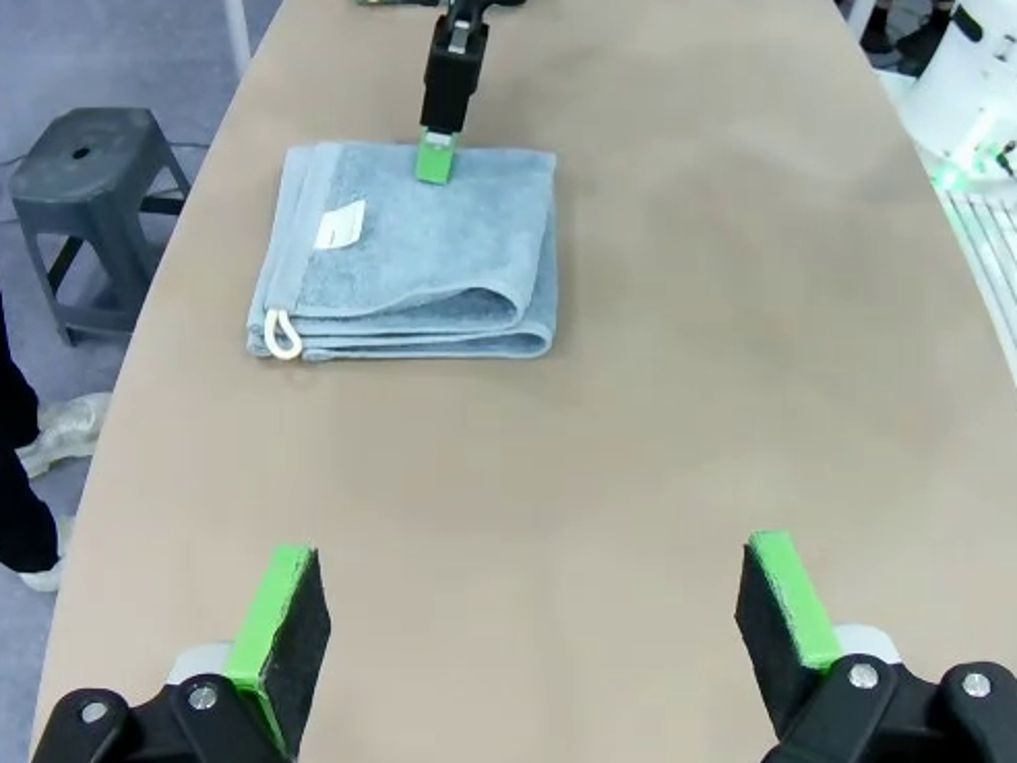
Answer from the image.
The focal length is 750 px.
Prompt: When passing the small white loop tag at (278, 319) over to the white shoe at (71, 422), does the object travel rightward in the photo?
Response: no

Prompt: Does the white shoe fail to be farther from the lens than the small white loop tag at (278, 319)?
Response: no

Prompt: Split the photo with one vertical cut so the white shoe and the small white loop tag at (278, 319) land in different parts: is the small white loop tag at (278, 319) in the right or left part?
Response: right

